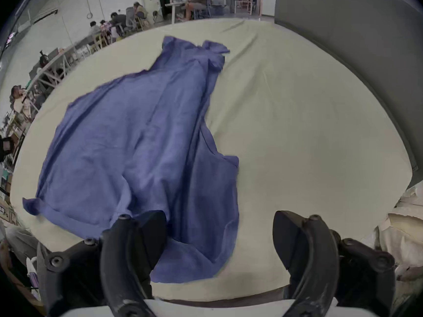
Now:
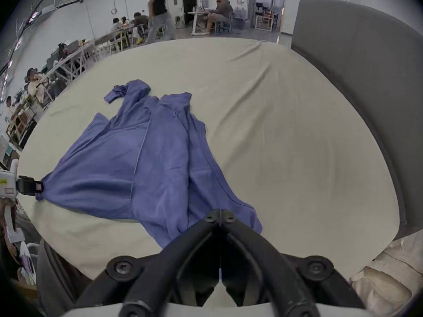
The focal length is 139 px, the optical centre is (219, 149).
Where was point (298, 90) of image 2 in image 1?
[288, 51]
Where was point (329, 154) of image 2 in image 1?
[331, 98]
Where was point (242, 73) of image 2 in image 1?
[231, 41]
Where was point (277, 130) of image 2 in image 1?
[276, 78]
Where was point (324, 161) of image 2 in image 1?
[328, 103]
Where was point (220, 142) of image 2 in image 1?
[223, 90]
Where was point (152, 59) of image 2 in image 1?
[137, 44]
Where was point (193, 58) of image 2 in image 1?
[180, 36]
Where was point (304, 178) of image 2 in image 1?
[314, 115]
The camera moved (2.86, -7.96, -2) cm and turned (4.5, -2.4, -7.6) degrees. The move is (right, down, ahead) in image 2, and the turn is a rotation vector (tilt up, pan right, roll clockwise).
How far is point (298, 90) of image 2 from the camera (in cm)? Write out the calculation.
Match in image 1: (288, 51)
Lens distortion: too large to triangulate
Depth ≈ 42.5 cm
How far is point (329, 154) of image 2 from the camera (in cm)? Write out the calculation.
Match in image 1: (331, 98)
Lens distortion: too large to triangulate
Depth ≈ 26.9 cm
